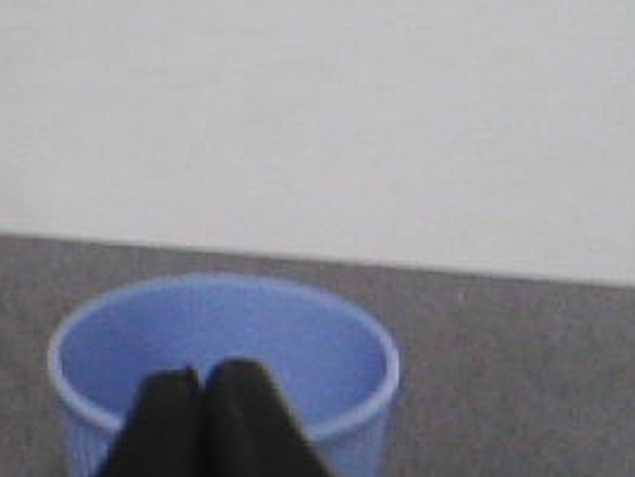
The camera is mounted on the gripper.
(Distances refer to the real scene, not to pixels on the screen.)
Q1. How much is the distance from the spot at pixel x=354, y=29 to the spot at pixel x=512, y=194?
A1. Roughly 11.1 centimetres.

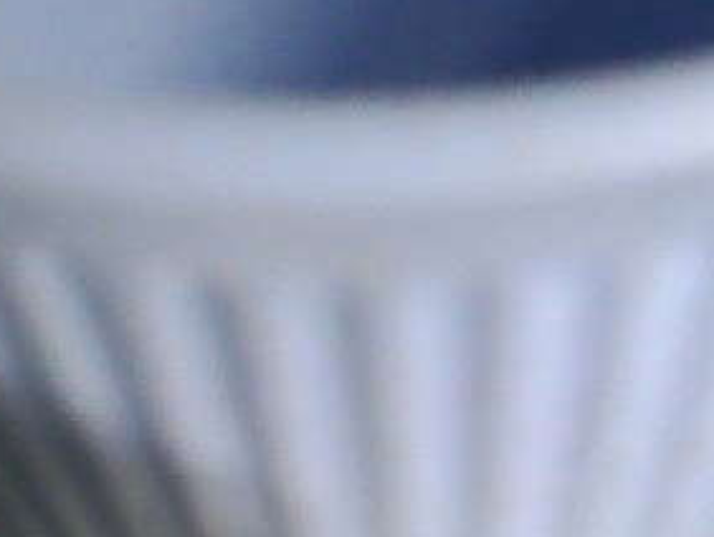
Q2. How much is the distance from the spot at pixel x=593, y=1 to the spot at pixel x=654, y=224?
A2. Roughly 7.3 centimetres.

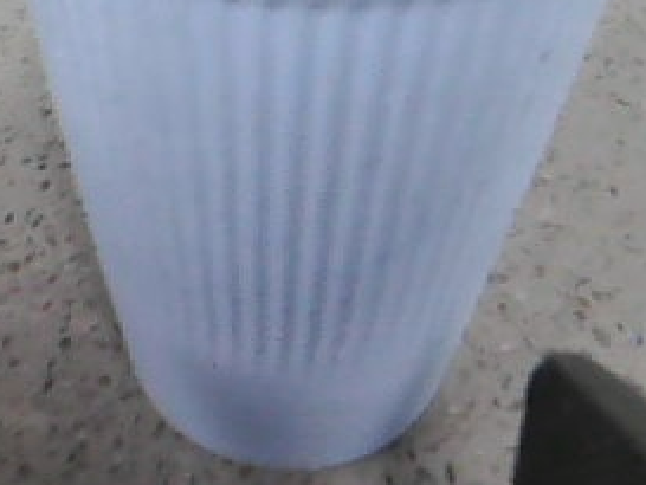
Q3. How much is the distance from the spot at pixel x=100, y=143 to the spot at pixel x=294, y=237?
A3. Roughly 2.7 centimetres.

